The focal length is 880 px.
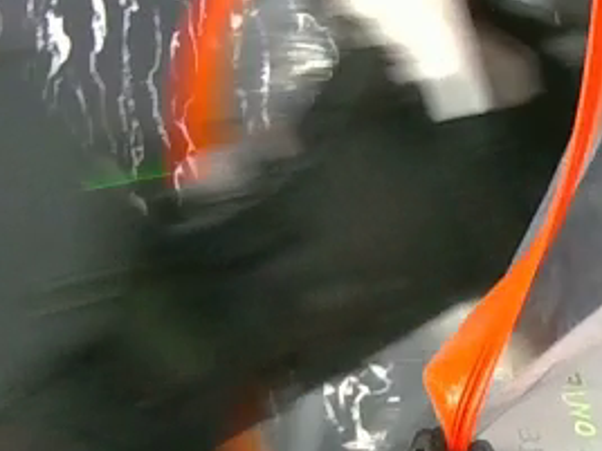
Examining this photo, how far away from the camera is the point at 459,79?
16.9 cm

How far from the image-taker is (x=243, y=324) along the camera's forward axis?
0.162 meters

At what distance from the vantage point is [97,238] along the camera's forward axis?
0.128 metres

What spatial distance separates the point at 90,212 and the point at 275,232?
0.161 ft

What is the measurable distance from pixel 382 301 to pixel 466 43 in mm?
53

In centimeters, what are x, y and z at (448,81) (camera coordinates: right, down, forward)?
(2.8, -2.7, 16.9)

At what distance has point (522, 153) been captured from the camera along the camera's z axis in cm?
17.3

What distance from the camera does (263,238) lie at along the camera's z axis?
0.554ft

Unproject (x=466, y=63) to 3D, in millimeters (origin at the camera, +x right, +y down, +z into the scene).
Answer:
(31, -30, 168)

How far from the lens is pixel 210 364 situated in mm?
156

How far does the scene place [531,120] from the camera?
17.2 centimetres

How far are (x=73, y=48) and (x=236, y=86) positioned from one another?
0.185 metres

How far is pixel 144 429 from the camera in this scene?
6.12 inches

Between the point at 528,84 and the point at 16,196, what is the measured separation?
0.096 metres

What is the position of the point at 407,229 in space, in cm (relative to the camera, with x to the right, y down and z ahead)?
(2.1, 0.1, 17.6)

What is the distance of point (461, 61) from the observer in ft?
0.551

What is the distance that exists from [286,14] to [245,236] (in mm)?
319

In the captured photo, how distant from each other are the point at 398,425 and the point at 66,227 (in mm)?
319
